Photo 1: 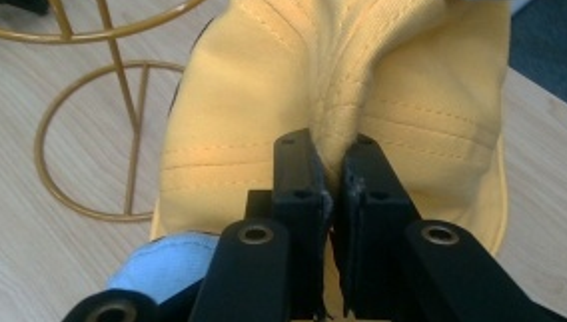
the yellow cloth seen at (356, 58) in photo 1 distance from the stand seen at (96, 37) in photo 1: 12.6 centimeters
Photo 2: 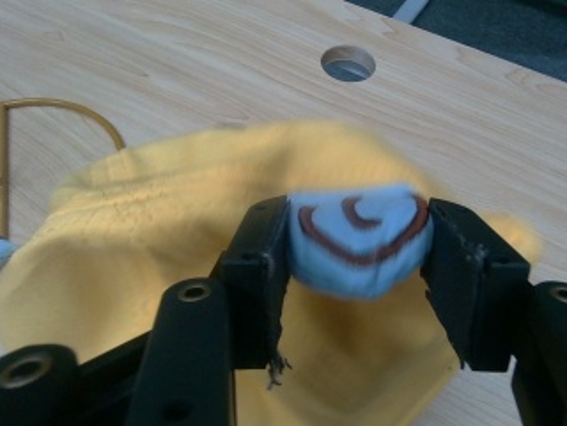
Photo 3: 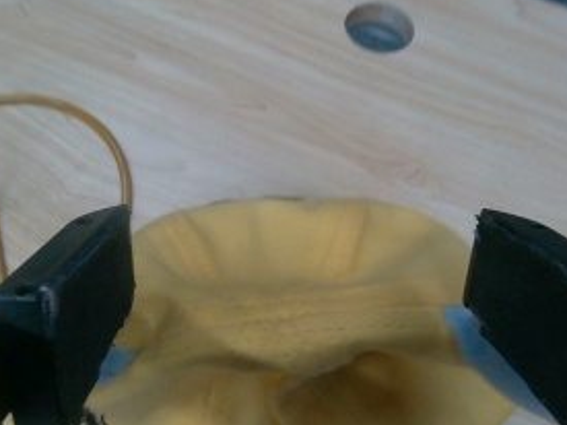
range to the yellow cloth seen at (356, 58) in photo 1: 9.9 centimeters
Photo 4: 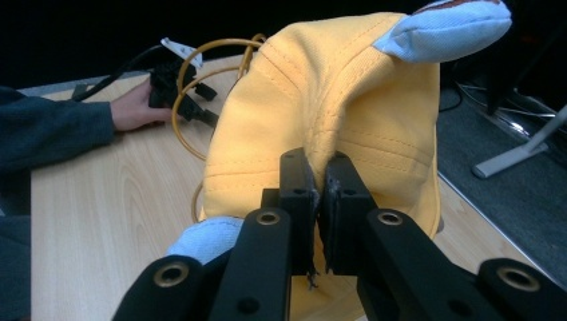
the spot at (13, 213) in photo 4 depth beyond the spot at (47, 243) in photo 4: 15.8 centimeters
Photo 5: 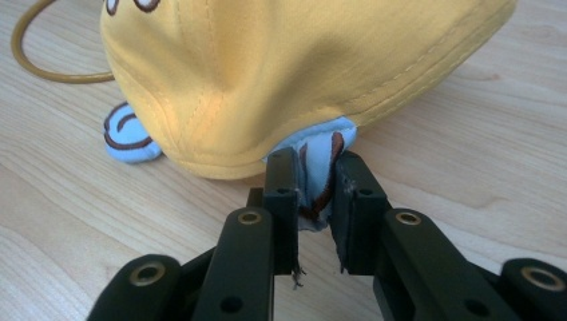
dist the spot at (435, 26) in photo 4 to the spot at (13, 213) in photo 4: 71.7 centimeters
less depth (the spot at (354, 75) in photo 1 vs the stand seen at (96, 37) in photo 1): the spot at (354, 75) in photo 1
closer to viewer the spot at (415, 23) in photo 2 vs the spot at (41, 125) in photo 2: the spot at (41, 125) in photo 2
